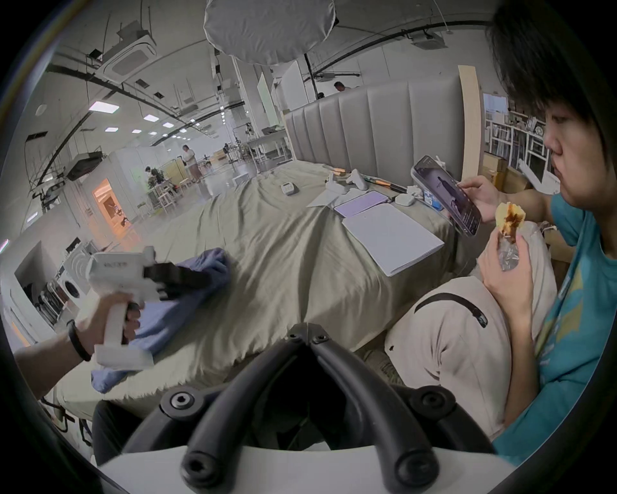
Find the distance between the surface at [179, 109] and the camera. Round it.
469 cm.
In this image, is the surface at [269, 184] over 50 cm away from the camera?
yep
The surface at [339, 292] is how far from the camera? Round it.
Estimated at 30 cm.
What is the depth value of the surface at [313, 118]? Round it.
About 76 cm from the camera.
